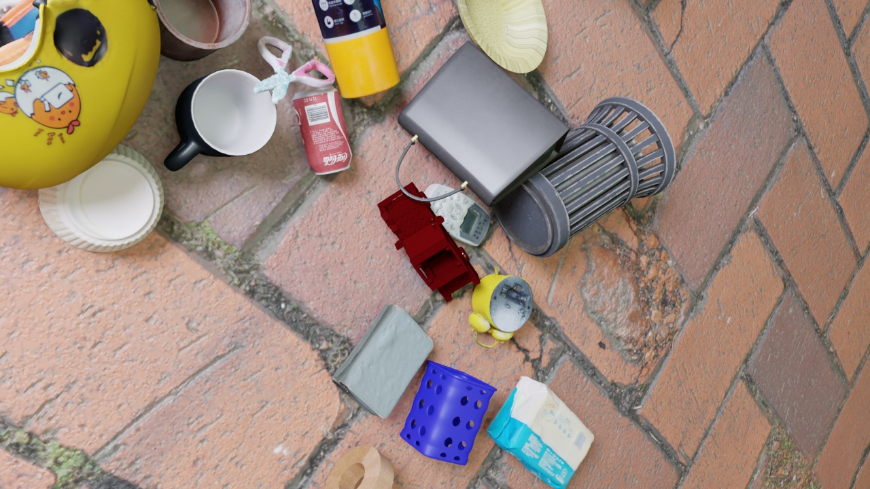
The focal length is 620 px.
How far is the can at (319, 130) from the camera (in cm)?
73.7
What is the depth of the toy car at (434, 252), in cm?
82.3
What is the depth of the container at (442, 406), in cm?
86.9
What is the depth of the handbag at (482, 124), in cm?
79.3
